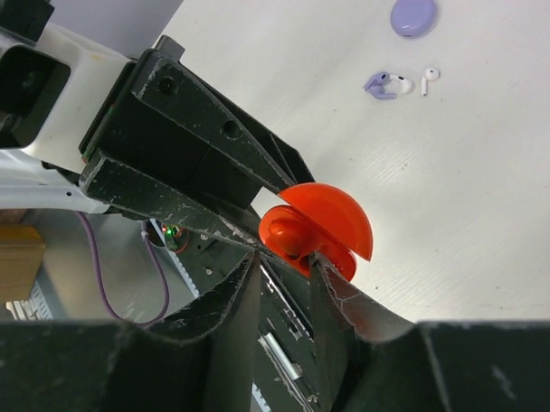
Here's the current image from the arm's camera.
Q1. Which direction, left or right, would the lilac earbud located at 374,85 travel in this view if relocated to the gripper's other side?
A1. Left

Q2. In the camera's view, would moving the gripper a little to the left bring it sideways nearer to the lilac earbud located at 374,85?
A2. No

